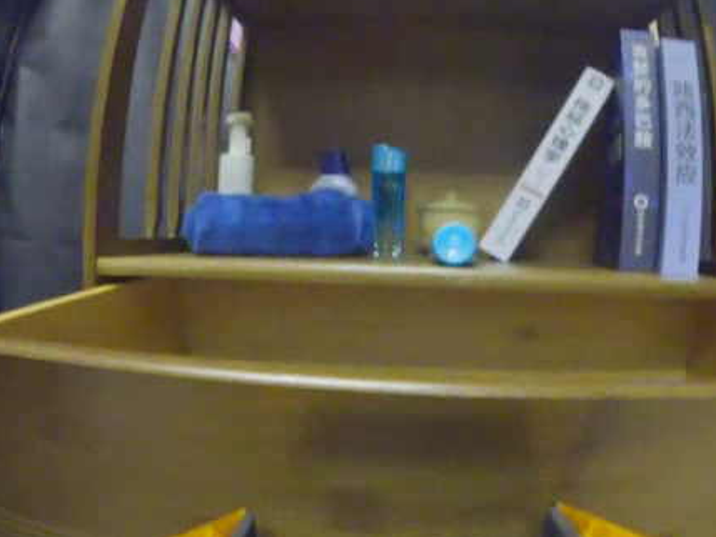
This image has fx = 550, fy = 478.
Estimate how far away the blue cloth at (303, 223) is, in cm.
49.1
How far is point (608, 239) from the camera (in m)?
0.547
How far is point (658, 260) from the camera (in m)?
0.450
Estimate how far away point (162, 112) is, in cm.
44.9
